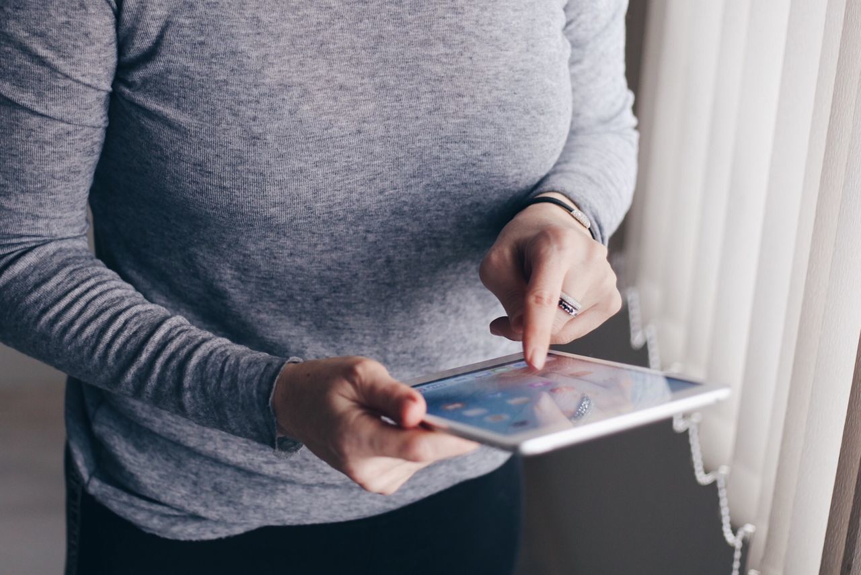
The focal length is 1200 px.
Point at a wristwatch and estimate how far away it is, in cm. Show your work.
Pixel: (566, 207)
Edge pixels: (533, 197), (590, 221)
Apparent size = √((590 − 533)² + (221 − 197)²) = 62 px
Real size ≈ 5.8 cm
Depth = focal length × real size / apparent size = 1200 × 5.8 / 62 = 112.3 cm
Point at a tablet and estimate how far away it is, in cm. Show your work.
Pixel: (554, 399)
Edge pixels: (428, 404), (728, 394)
Apparent size = √((728 − 428)² + (404 − 394)²) = 300 px
Real size ≈ 22.4 cm
Depth = focal length × real size / apparent size = 1200 × 22.4 / 300 = 89.6 cm
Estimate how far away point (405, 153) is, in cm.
104.0
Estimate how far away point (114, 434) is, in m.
1.118
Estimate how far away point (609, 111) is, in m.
1.289
